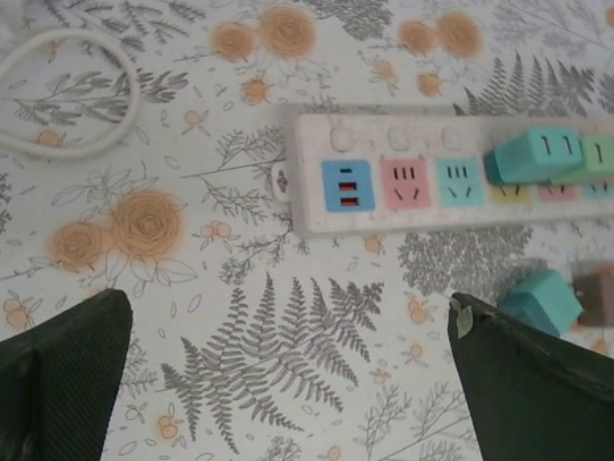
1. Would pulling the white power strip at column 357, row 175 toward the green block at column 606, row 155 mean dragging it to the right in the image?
yes
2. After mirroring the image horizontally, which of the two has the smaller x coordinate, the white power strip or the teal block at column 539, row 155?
the teal block
